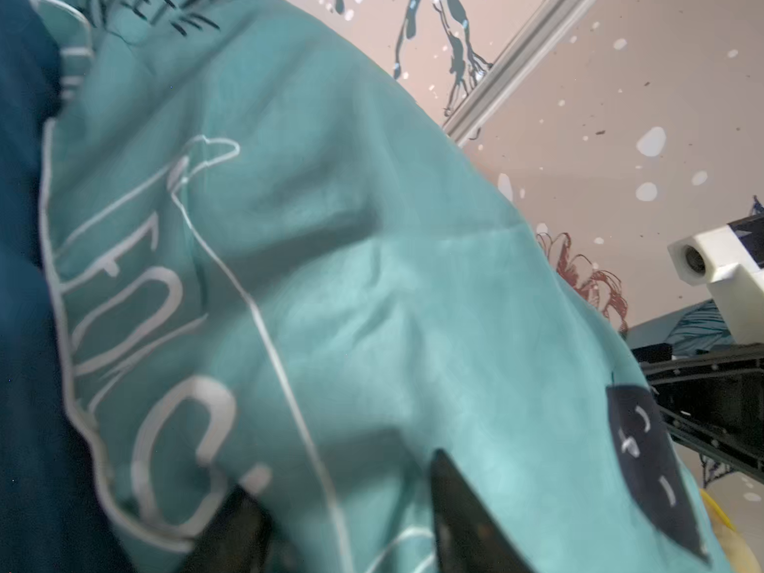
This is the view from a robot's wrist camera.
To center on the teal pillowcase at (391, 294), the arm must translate right.
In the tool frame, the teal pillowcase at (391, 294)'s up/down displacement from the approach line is 1.4 inches up.
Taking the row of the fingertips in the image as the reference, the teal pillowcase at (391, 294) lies above it.
